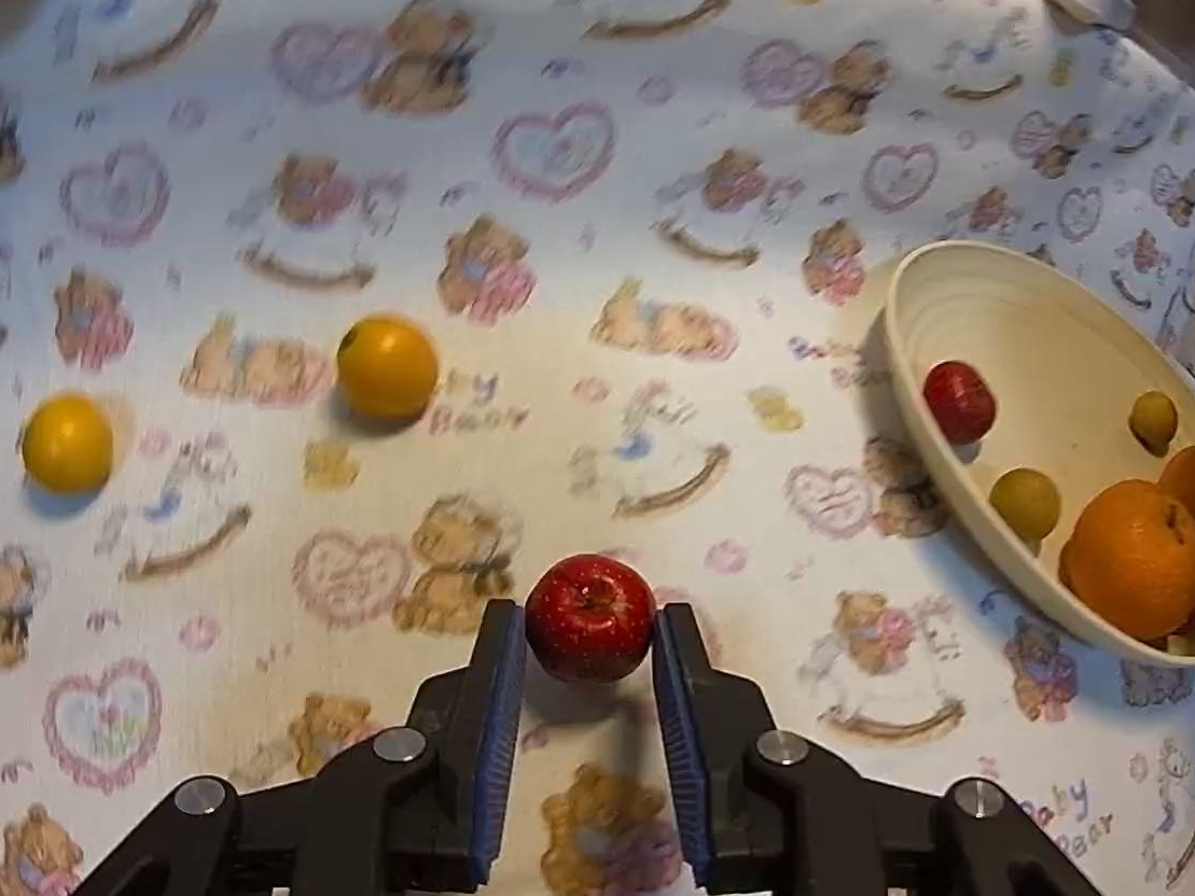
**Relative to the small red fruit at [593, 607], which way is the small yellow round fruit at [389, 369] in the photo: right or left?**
Left.

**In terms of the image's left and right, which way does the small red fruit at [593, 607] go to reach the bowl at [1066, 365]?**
Right.

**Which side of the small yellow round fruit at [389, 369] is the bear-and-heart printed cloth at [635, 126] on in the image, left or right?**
Right.

